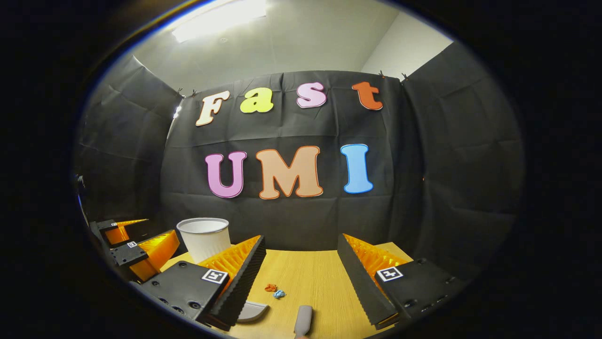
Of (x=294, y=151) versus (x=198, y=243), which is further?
(x=294, y=151)

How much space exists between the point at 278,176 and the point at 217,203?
36.6 centimetres

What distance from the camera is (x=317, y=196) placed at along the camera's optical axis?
0.697m

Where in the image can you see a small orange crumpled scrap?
[270,287]

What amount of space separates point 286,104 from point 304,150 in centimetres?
34.9

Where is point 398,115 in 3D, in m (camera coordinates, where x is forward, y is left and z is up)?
(0.687, -0.597, 0.463)

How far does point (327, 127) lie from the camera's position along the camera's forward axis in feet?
2.375

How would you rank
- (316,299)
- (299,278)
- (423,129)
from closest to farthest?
(316,299) → (299,278) → (423,129)

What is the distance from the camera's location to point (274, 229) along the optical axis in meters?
0.700

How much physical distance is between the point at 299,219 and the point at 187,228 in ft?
1.614

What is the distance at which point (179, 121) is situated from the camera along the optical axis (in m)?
0.814

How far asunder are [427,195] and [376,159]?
0.379 metres

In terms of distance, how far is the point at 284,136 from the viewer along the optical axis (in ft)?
2.420

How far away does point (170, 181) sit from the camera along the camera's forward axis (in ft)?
2.454

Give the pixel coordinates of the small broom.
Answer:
(303, 321)

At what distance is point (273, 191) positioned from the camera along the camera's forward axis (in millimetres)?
715

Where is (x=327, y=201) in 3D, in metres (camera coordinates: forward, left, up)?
(0.692, -0.137, -0.086)

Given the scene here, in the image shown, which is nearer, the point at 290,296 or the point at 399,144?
the point at 290,296

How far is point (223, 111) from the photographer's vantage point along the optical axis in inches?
31.93
